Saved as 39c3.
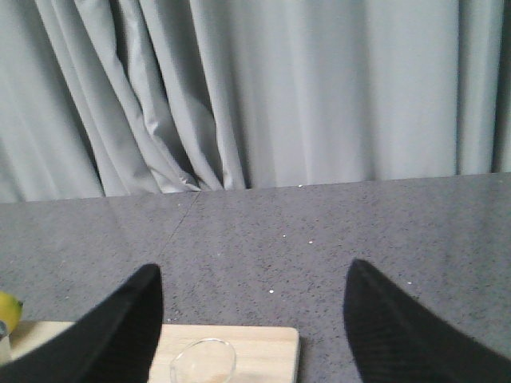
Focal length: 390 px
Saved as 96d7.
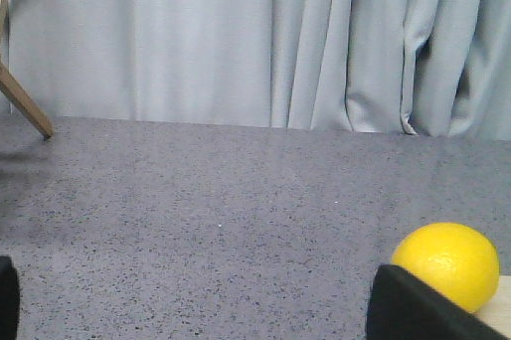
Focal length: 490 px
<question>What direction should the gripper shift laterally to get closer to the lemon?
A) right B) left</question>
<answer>A) right</answer>
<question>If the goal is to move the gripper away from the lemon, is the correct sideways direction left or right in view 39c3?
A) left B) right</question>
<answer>B) right</answer>
